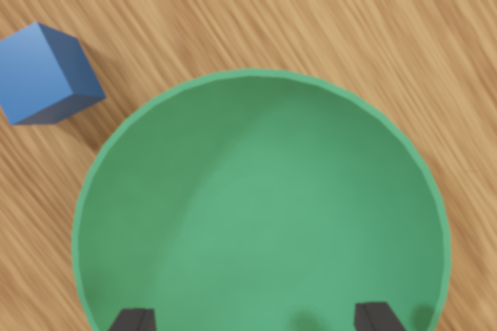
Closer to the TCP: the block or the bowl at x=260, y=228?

The bowl sits closer.

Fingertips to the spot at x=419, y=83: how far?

About 14.6 cm straight-line.

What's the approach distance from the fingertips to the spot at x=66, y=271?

The spot at x=66, y=271 is 9.3 cm ahead.

